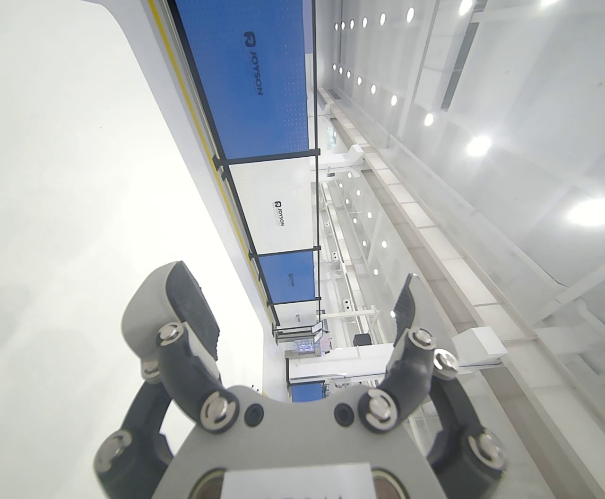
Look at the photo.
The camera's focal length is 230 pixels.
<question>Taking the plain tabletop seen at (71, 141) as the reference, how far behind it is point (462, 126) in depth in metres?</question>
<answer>It's 3.30 m farther away.</answer>
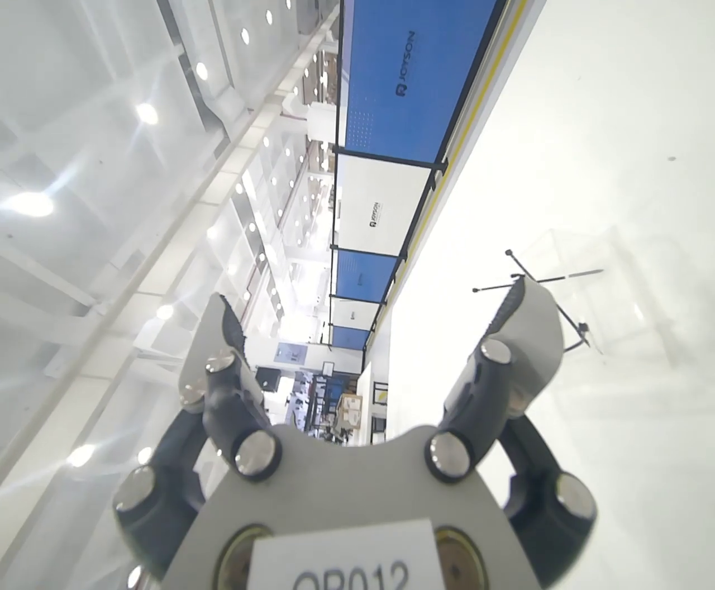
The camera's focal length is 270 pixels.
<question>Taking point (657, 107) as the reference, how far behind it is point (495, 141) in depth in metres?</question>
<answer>It's 0.19 m farther away.</answer>
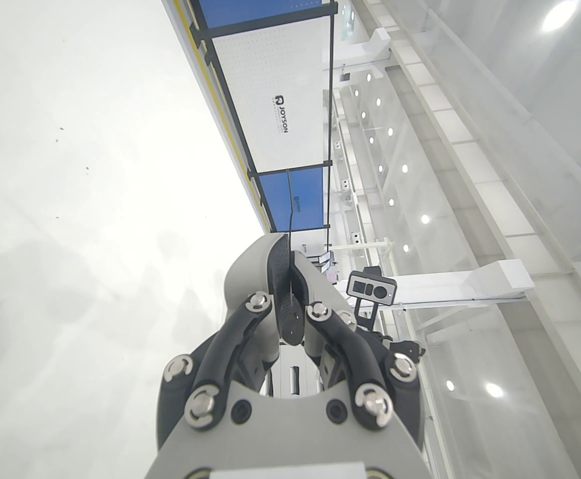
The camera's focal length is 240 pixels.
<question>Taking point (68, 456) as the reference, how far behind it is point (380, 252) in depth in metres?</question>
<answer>It's 5.47 m farther away.</answer>
